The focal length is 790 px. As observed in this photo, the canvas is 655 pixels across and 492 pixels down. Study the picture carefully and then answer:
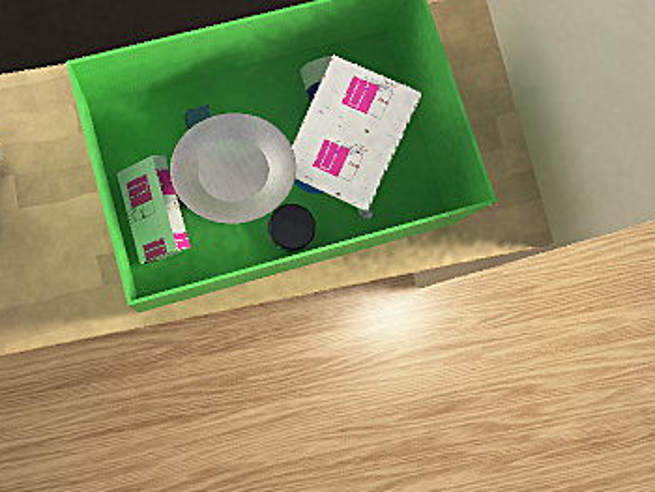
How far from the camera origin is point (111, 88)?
1.366 metres

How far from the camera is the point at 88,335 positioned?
1365mm

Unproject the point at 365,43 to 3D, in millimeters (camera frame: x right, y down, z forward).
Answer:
(73, -391, 1519)

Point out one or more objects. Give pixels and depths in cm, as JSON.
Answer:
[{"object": "box", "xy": [352, 131], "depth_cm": 127.1}, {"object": "can", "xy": [291, 227], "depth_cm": 141.1}, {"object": "plate", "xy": [232, 167], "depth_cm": 127.9}]

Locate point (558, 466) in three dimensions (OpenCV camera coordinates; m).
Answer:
(0.670, 0.643, 2.447)

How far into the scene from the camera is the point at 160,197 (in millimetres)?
1334

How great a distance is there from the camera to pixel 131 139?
4.658 feet

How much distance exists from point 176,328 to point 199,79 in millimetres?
1043

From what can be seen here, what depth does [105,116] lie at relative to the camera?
4.650ft

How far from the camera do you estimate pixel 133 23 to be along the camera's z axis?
1959mm

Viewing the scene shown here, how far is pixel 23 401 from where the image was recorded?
2216 millimetres

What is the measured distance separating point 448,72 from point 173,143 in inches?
19.98

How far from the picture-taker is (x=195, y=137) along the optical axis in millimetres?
1287

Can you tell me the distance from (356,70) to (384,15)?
23.5cm
